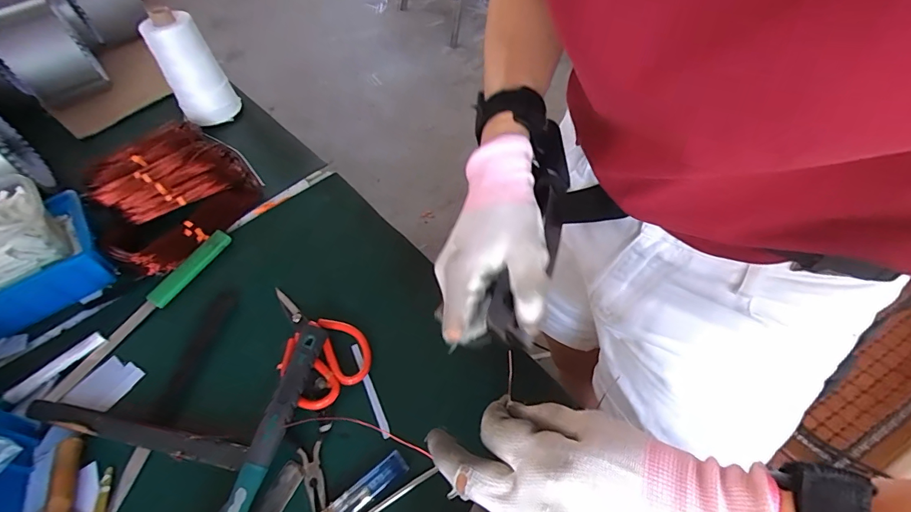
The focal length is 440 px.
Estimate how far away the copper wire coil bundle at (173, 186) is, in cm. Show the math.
Edges: (104, 251), (237, 153)
Physical size across the line of sight ≈ 23.5 cm
Apparent size = √((237 - 104)² + (251 - 153)²) = 165 px
Depth = focal length · physical size / apparent size = 440 · 23.5 / 165 = 62.7 cm
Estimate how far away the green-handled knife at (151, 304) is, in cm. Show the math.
Edges: (52, 401), (227, 233)
Physical size across the line of sight ≈ 29.1 cm
Apparent size = √((227 - 52)² + (401 - 233)²) = 243 px
Depth = focal length · physical size / apparent size = 440 · 29.1 / 243 = 52.7 cm
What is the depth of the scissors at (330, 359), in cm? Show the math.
Edges: (275, 288), (322, 409)
Physical size across the line of sight ≈ 14.4 cm
Apparent size = √((322 - 275)² + (409 - 288)²) = 130 px
Depth = focal length · physical size / apparent size = 440 · 14.4 / 130 = 48.7 cm
